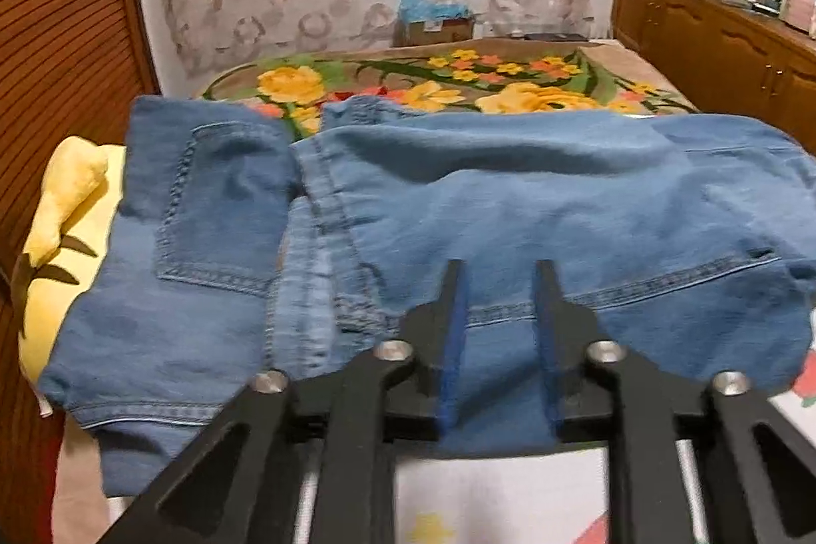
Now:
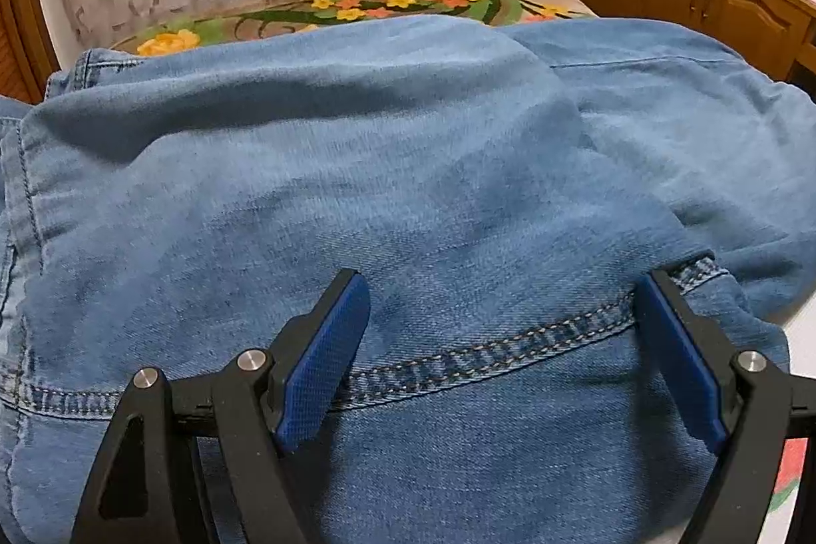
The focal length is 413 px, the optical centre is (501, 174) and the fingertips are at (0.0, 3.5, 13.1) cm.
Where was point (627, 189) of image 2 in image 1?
[729, 219]
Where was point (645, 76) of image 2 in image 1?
[734, 160]
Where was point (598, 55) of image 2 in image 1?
[703, 143]
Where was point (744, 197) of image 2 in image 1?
[791, 238]
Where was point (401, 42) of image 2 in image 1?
[597, 131]
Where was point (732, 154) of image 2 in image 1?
[786, 212]
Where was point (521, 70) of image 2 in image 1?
[671, 155]
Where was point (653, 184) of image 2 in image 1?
[741, 222]
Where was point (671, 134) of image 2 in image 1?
[748, 199]
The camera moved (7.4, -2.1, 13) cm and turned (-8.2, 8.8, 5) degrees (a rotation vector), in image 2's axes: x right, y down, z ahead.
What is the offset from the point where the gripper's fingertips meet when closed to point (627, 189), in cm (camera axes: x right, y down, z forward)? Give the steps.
Same point in image 1: (729, 219)
Lens distortion: too large to triangulate
Depth ≈ 13.8 cm
Right of the camera ≈ 4.4 cm
Down from the camera ≈ 0.5 cm
From the fingertips = (right, down, depth) - fingertips = (4.4, 0.5, 13.8) - (0.0, 3.5, 13.1) = (4.4, -3.0, 0.7) cm
Between the fingers? no
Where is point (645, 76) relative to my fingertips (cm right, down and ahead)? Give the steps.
Same point in image 1: (734, 160)
Lens distortion: too large to triangulate
Depth ≈ 25.0 cm
Right of the camera ≈ 9.3 cm
Down from the camera ≈ -6.3 cm
From the fingertips = (right, down, depth) - fingertips = (9.3, -6.3, 25.0) - (0.0, 3.5, 13.1) = (9.3, -9.8, 11.9) cm
Between the fingers? no
